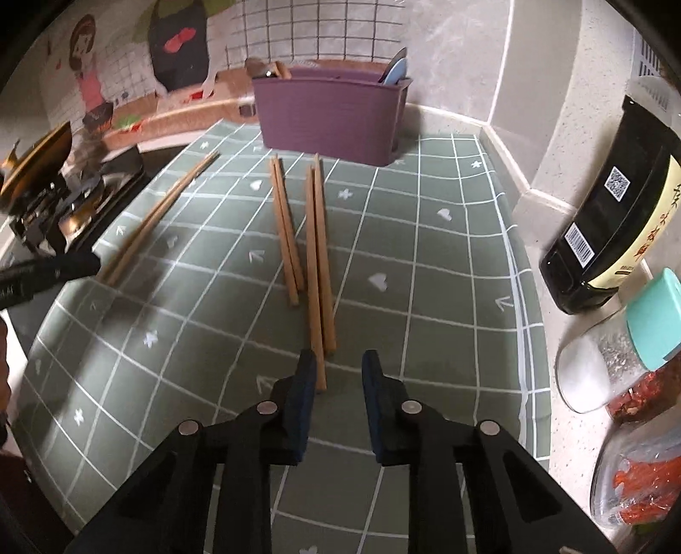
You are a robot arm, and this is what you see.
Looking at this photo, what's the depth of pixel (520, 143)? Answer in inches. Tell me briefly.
7.9 in from the camera.

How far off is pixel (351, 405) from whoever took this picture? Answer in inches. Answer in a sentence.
It's 5.4 in away.

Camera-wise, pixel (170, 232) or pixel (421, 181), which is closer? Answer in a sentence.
It looks like pixel (170, 232) is nearer.

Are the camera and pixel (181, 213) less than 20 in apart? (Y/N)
Y

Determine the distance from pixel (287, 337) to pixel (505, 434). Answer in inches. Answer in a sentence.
It comes to 5.2 in.

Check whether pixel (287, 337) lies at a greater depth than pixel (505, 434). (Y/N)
Y

